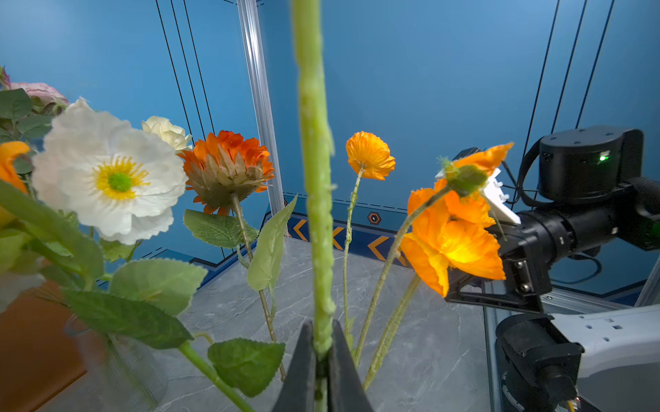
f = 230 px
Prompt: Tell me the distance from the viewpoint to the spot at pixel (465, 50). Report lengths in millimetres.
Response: About 514 mm.

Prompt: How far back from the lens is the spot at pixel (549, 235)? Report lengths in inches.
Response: About 9.5 in.

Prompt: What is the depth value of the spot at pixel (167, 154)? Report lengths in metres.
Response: About 0.150 m.

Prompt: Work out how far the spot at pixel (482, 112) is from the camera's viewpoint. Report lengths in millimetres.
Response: About 537 mm.

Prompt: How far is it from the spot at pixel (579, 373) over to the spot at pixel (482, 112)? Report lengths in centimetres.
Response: About 46.9 cm.

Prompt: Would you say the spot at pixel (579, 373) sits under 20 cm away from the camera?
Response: No.

